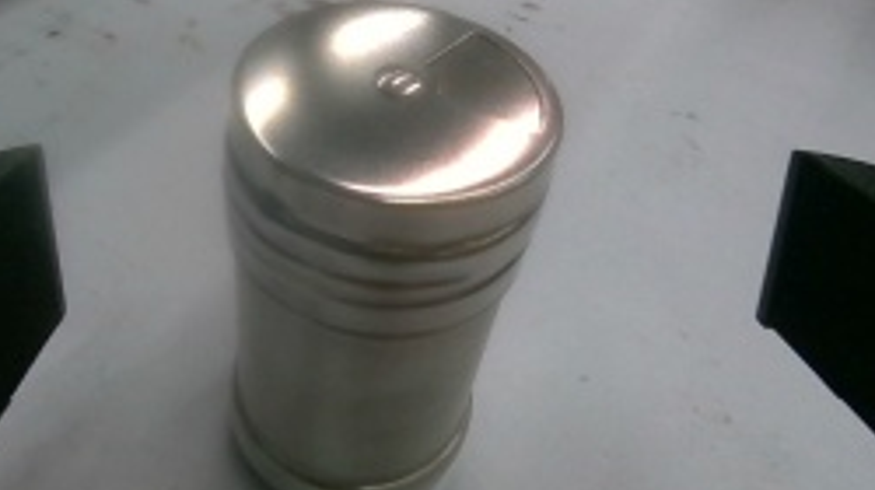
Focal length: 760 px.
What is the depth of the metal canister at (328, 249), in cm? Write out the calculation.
Real size ≈ 3.5 cm
Edges: (231, 225), (502, 293)
Size in the image = √((502 - 231)² + (293 - 225)²) = 279 px
Distance from the camera = focal length × real size / size in the image = 760 × 3.5 / 279 = 9.5 cm
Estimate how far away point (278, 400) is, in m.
0.111
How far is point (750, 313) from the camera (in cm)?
17.0
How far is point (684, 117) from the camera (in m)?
0.224
